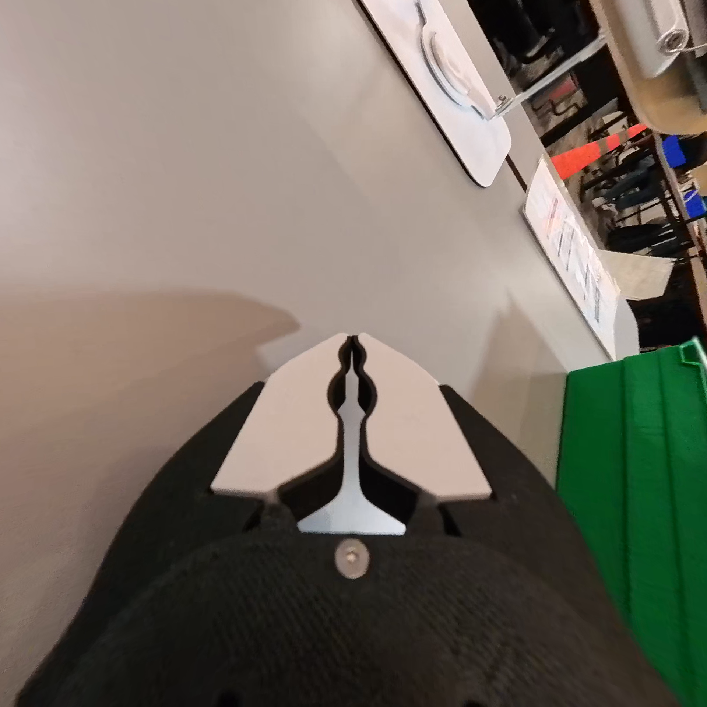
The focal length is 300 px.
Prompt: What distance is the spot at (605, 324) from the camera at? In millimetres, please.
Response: 468 mm

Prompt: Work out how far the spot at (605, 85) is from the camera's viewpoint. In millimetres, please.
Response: 1256 mm

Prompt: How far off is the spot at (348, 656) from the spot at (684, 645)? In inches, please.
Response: 9.8 in

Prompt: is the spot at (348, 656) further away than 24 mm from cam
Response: yes

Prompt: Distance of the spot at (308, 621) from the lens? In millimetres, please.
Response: 43 mm

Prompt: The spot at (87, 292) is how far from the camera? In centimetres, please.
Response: 10.6 cm

